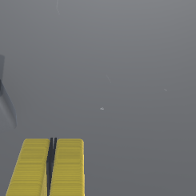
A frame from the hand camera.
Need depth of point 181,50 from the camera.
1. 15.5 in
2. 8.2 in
2
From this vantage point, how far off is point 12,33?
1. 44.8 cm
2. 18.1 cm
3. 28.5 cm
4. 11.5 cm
2
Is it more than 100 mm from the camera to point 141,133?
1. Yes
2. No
1
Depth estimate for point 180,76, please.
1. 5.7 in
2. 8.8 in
2
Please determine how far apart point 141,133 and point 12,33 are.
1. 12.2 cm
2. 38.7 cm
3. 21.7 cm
1
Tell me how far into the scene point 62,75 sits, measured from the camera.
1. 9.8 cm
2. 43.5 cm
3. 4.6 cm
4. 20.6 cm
4
